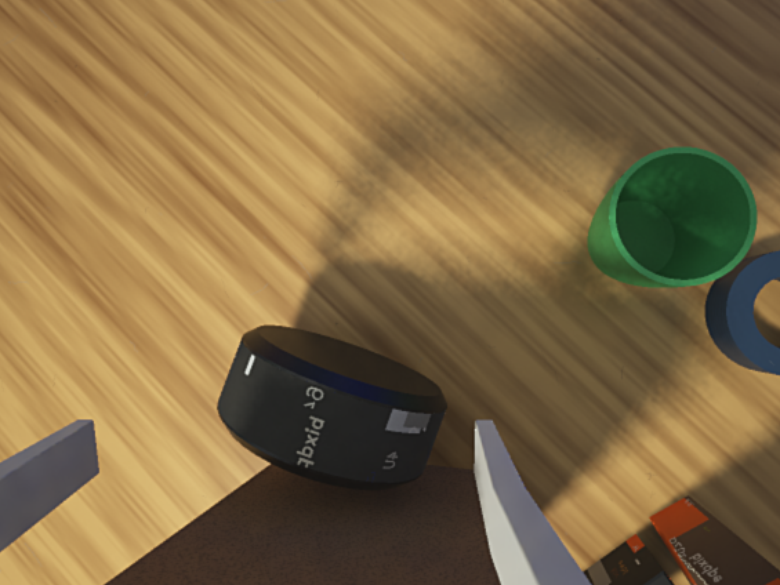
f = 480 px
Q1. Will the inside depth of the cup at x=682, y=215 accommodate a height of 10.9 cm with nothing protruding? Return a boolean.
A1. False

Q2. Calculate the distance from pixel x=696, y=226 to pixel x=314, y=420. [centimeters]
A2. 17.1 cm.

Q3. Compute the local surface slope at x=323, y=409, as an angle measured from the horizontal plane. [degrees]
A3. 8 deg.

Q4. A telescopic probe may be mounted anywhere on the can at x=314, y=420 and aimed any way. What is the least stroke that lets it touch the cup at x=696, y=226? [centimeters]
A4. 8.4 cm.

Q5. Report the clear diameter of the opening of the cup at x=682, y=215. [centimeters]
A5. 4.5 cm.

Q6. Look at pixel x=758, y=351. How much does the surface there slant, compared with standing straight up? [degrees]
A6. 90 deg.

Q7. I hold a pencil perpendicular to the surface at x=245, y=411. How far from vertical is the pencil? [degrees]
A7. 28 deg.

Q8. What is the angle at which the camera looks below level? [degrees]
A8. 80 deg.

